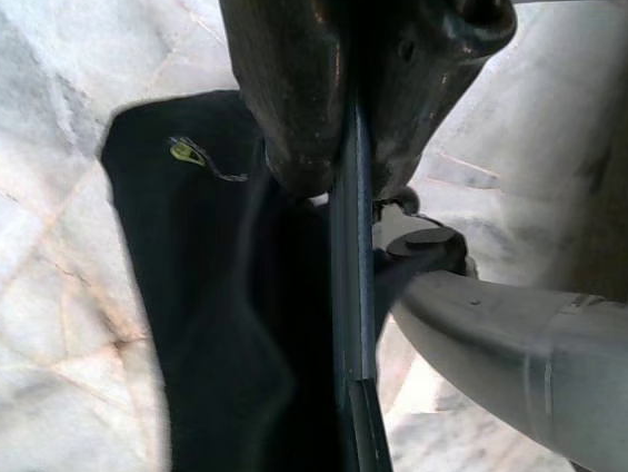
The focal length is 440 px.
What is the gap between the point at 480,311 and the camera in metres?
0.297

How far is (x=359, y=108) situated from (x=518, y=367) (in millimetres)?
238

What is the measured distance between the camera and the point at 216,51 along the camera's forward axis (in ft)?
2.267

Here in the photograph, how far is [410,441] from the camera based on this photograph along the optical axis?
0.940 metres

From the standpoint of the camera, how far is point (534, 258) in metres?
0.874

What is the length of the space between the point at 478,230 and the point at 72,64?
740 millimetres

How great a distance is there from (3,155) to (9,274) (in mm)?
209

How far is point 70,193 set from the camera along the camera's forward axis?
727 millimetres

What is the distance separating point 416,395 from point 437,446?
150mm

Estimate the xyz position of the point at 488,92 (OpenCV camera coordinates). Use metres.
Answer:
(0.294, -0.241, 0.750)

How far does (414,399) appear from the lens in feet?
2.978

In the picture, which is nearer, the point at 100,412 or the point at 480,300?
the point at 480,300

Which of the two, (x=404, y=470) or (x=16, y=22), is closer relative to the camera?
(x=16, y=22)

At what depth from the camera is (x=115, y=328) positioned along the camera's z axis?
32.16 inches

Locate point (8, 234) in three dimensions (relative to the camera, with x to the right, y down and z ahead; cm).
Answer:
(-51.7, -0.3, 73.7)

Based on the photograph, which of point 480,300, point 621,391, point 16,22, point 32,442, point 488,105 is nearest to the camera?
point 621,391

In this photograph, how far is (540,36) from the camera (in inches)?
28.97

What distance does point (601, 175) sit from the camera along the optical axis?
2.752 feet

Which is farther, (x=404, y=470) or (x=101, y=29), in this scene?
(x=404, y=470)

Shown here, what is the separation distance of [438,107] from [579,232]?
95.3 cm

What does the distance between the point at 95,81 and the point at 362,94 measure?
737mm

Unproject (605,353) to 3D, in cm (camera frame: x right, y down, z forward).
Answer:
(14.5, 5.9, 22.3)

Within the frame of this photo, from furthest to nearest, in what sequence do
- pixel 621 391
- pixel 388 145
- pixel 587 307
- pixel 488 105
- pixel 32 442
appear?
pixel 32 442 > pixel 488 105 > pixel 587 307 > pixel 621 391 > pixel 388 145
